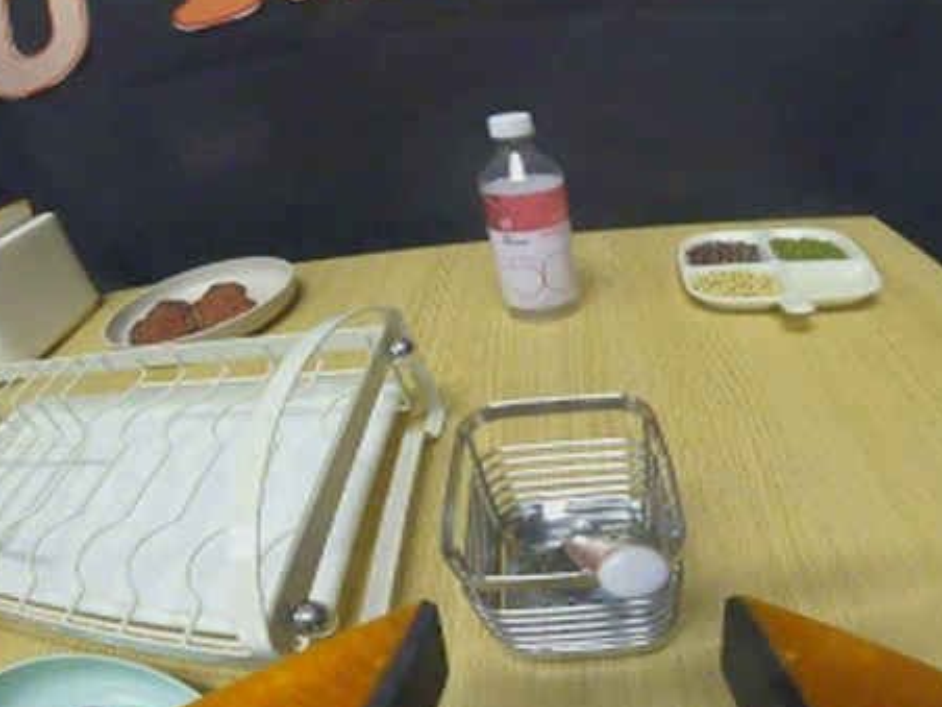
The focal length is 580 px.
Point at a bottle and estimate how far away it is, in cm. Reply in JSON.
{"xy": [522, 180], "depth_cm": 42.0}
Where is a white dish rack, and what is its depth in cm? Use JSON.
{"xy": [113, 497], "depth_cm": 34.6}
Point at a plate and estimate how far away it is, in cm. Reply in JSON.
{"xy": [261, 274], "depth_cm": 61.4}
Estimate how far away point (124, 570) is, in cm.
29.4
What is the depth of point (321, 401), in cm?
40.9
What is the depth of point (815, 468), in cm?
30.2
